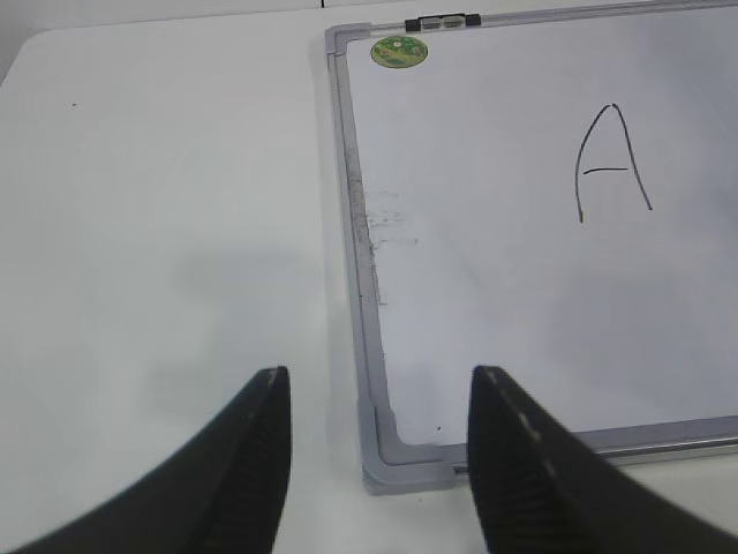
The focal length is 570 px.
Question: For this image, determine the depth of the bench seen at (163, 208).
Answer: That's 43.4 centimeters.

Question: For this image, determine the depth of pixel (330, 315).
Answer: That's 36.7 centimeters.

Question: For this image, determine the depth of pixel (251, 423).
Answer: That's 9.2 centimeters.

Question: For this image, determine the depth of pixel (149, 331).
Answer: That's 36.4 centimeters.

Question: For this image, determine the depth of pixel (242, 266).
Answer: That's 39.5 centimeters.

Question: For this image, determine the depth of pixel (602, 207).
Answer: That's 40.6 centimeters.

